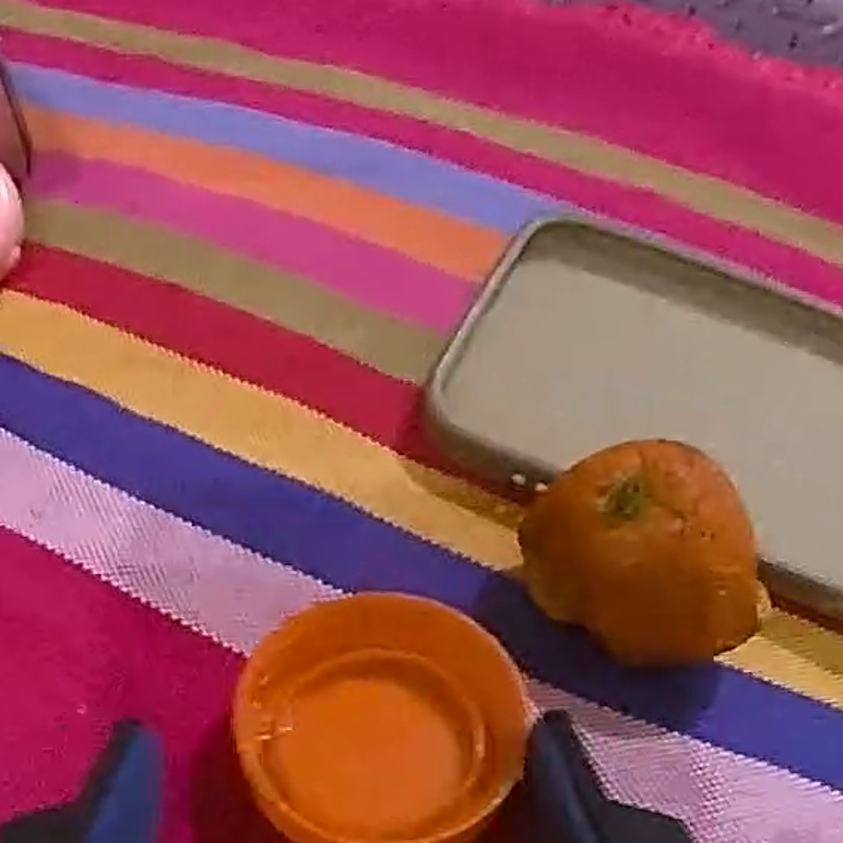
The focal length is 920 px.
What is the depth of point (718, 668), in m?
0.139
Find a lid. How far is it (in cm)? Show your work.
Pixel: (378, 708)
Opposite edges: (267, 638), (490, 816)
Size in the image = √((490 − 267)² + (816 − 638)²) = 285 px
Real size ≈ 4.0 cm
Depth = focal length × real size / size in the image = 920 × 4.0 / 285 = 12.9 cm
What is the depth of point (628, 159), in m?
0.228
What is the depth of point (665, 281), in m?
0.197
